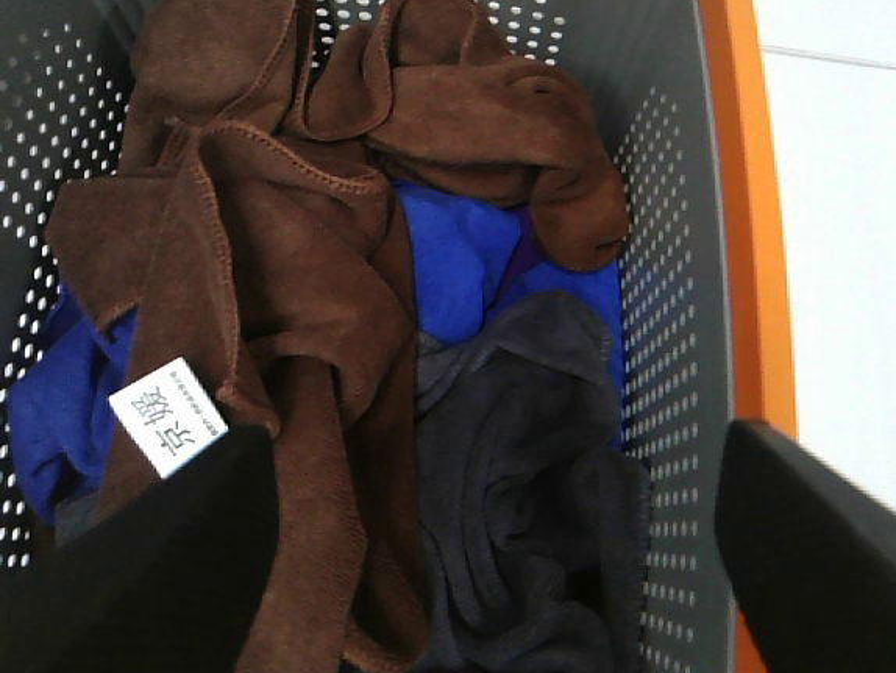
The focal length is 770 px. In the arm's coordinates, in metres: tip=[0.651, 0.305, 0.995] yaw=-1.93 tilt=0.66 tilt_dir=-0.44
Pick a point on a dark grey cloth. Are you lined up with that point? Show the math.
Dark grey cloth: pixel (523, 512)
Spot straight below the gripper: (455, 498)
Error right in the image ≈ 0.026 m
Error up in the image ≈ -0.005 m
Image right, in the arm's axes = (cos(yaw), sin(yaw)) = (cos(-1.93), sin(-1.93)) = (-0.352, -0.936)
Image up, in the arm's axes = (-sin(yaw), cos(yaw)) = (0.936, -0.352)
Move = error right * image right + error up * image up = 0.026 * (-0.352, -0.936) + (-0.005) * (0.936, -0.352) = (-0.014, -0.023) m
New position = tip + move = (0.651, 0.305) + (-0.014, -0.023) = (0.637, 0.282) m
Distance to move = sqrt((-0.014)^2 + (-0.023)^2) = 0.027 m
Lined up (within 0.02 m)? 0.027 >= 0.02, so no
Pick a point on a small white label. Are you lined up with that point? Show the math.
Small white label: pixel (169, 417)
Spot straight below the gripper: (455, 498)
Error right in the image ≈ -0.094 m
Error up in the image ≈ 0.023 m
Image right, in the arm's axes = (cos(yaw), sin(yaw)) = (cos(-1.93), sin(-1.93)) = (-0.352, -0.936)
Image up, in the arm's axes = (-sin(yaw), cos(yaw)) = (0.936, -0.352)
Move = error right * image right + error up * image up = -0.094 * (-0.352, -0.936) + 0.023 * (0.936, -0.352) = (0.055, 0.080) m
New position = tip + move = (0.651, 0.305) + (0.055, 0.080) = (0.706, 0.385) m
Distance to move = sqrt(0.055^2 + 0.080^2) = 0.097 m
Lined up (within 0.02 m)? 0.097 >= 0.02, so no
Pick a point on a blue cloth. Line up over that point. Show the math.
Blue cloth: pixel (451, 256)
Spot straight below the gripper: (455, 498)
Error right in the image ≈ -0.003 m
Error up in the image ≈ 0.102 m
Image right, in the arm's axes = (cos(yaw), sin(yaw)) = (cos(-1.93), sin(-1.93)) = (-0.352, -0.936)
Image up, in the arm's axes = (-sin(yaw), cos(yaw)) = (0.936, -0.352)
Move = error right * image right + error up * image up = -0.003 * (-0.352, -0.936) + 0.102 * (0.936, -0.352) = (0.097, -0.033) m
New position = tip + move = (0.651, 0.305) + (0.097, -0.033) = (0.748, 0.272) m
Distance to move = sqrt(0.097^2 + (-0.033)^2) = 0.102 m
Lined up to begin with (within 0.02 m)? 0.102 >= 0.02, so no
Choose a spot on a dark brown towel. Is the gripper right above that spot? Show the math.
Dark brown towel: pixel (281, 217)
Spot straight below the gripper: (455, 498)
Error right in the image ≈ -0.067 m
Error up in the image ≈ 0.099 m
Image right, in the arm's axes = (cos(yaw), sin(yaw)) = (cos(-1.93), sin(-1.93)) = (-0.352, -0.936)
Image up, in the arm's axes = (-sin(yaw), cos(yaw)) = (0.936, -0.352)
Move = error right * image right + error up * image up = -0.067 * (-0.352, -0.936) + 0.099 * (0.936, -0.352) = (0.116, 0.028) m
New position = tip + move = (0.651, 0.305) + (0.116, 0.028) = (0.767, 0.333) m
Distance to move = sqrt(0.116^2 + 0.028^2) = 0.119 m
Lined up (within 0.02 m)? 0.119 >= 0.02, so no
